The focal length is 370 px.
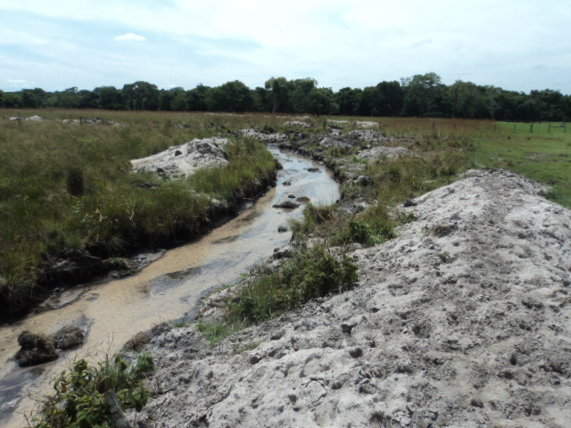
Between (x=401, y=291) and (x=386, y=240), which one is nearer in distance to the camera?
(x=401, y=291)

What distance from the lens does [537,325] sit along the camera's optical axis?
388 centimetres

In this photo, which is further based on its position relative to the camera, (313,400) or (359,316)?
(359,316)

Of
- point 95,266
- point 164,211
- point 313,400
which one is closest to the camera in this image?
point 313,400

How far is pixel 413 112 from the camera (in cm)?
7375

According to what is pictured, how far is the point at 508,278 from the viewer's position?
4.82 m

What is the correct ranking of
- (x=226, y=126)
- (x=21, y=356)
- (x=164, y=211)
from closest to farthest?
(x=21, y=356), (x=164, y=211), (x=226, y=126)

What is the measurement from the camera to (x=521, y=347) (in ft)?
11.8

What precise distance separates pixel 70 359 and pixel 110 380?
83.7 inches

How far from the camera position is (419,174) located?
13289mm

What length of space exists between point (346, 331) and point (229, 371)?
4.77 feet

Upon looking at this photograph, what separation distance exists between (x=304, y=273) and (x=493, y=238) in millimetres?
3063

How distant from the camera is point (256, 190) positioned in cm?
1543

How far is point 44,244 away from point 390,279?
727 cm

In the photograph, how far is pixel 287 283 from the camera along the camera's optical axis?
20.9ft

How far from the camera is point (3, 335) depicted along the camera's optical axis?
636cm

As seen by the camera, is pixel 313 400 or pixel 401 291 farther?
pixel 401 291

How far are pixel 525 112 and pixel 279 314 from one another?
62.2 meters

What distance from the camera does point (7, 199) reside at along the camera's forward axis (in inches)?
366

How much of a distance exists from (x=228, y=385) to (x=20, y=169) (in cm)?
997

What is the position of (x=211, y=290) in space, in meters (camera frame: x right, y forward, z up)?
(-1.56, 7.78, -1.61)

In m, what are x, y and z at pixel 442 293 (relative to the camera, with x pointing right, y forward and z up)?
(2.02, 4.71, -1.02)

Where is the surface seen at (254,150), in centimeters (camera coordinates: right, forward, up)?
(-171, 2039, 354)
